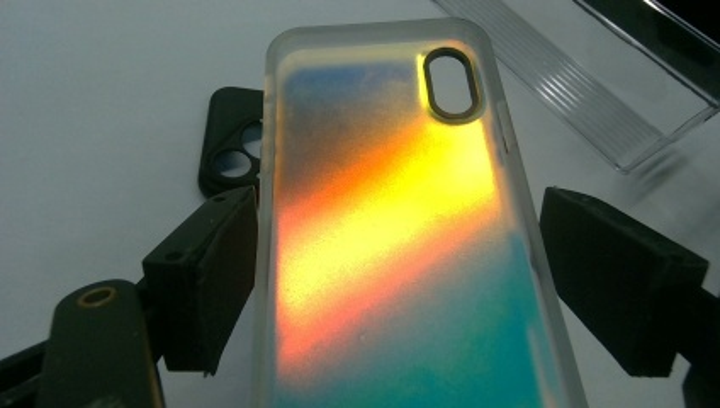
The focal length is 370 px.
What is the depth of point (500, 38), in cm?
34.7
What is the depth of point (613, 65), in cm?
37.9
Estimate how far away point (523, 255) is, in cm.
8.3
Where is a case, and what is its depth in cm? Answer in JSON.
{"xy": [399, 247], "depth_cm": 8.5}
